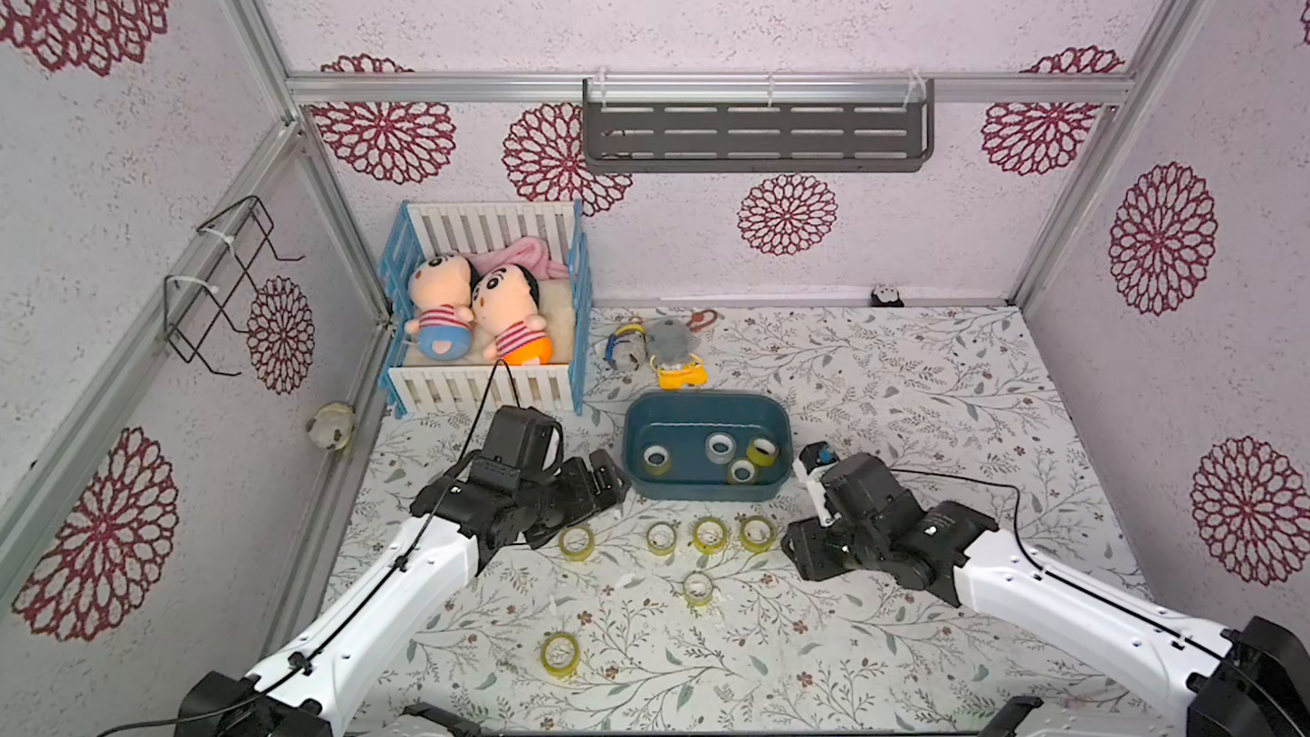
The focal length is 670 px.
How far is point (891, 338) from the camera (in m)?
1.200
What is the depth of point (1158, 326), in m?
0.947
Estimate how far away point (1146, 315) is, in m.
0.969
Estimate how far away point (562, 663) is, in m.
0.833
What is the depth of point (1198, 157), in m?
0.876
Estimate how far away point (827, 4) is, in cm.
88.7
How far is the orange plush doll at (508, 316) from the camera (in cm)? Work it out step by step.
Physical size ≈ 15.7 cm
Opposite edges: (496, 266), (521, 365)
Apparent size = √((521 - 496)² + (365 - 266)²) = 102 px
Depth = focal length · physical size / apparent size = 670 · 15.7 / 102 = 103.1 cm
